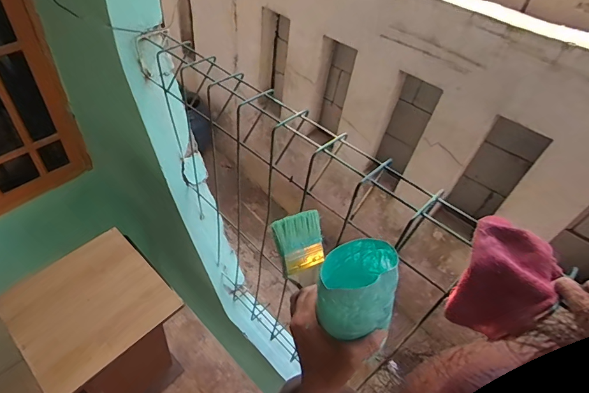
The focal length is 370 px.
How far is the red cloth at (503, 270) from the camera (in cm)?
56.1
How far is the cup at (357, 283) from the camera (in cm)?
44.0
